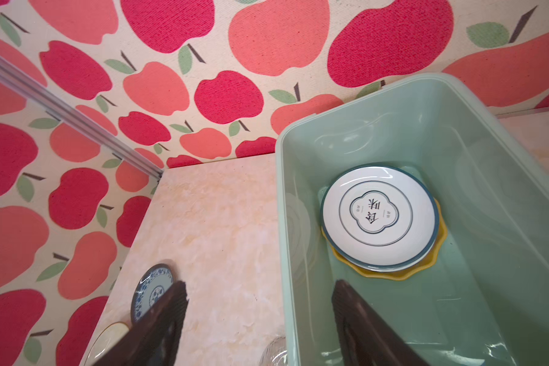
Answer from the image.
The yellow scalloped plate at column 401, row 275 to the right of the gripper?
Yep.
Should the robot move its gripper left or right to get away from the white plate at column 379, row 209?
Left.
Going by the picture alone, is the white plate at column 379, row 209 up or down from the yellow scalloped plate at column 401, row 275? One word.
Up.
Would the fingertips move past the yellow scalloped plate at column 401, row 275 with the gripper advancing 80 mm?
Nope.
